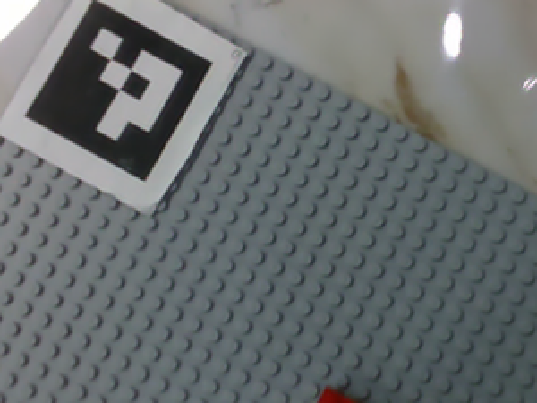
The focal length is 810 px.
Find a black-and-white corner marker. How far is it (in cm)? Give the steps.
Location: (135, 68)
Edges: (74, 174), (169, 7)
Span in pixels = √((169 − 74)² + (174 − 7)²) = 192 px
True span ≈ 7.0 cm
Distance = focal length × true span / span in pixels = 810 × 7.0 / 192 = 29.5 cm
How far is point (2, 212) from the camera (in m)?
0.29
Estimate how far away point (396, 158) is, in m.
0.29
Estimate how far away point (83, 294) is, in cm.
28.8
